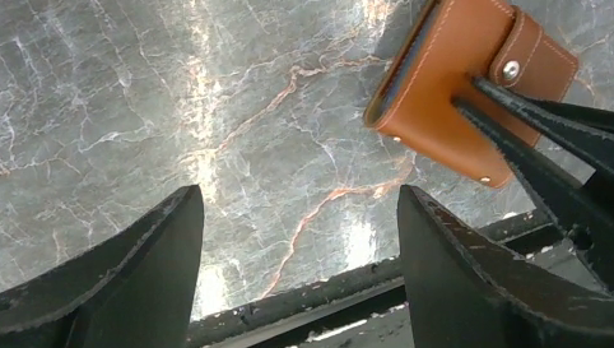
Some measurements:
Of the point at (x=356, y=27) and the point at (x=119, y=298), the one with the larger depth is the point at (x=356, y=27).
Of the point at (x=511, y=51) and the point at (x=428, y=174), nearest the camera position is the point at (x=511, y=51).
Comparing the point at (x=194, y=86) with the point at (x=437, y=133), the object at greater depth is the point at (x=437, y=133).
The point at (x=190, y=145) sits 21.8 centimetres from the camera.
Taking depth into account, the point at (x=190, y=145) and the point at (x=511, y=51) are 15.1 centimetres apart.
